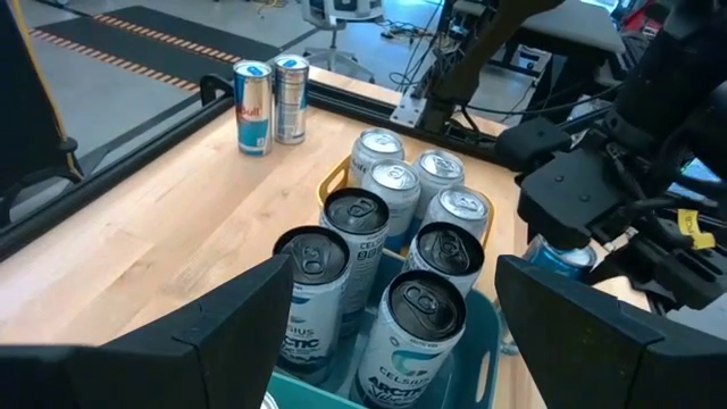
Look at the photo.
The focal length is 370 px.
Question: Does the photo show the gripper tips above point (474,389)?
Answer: yes

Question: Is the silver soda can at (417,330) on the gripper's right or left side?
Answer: right

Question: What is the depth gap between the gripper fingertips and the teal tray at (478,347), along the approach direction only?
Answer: 187 mm

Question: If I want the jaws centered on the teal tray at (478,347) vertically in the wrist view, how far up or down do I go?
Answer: down by 188 mm

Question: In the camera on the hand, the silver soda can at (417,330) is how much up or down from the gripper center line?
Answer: down by 94 mm

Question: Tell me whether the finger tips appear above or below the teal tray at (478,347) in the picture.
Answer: above

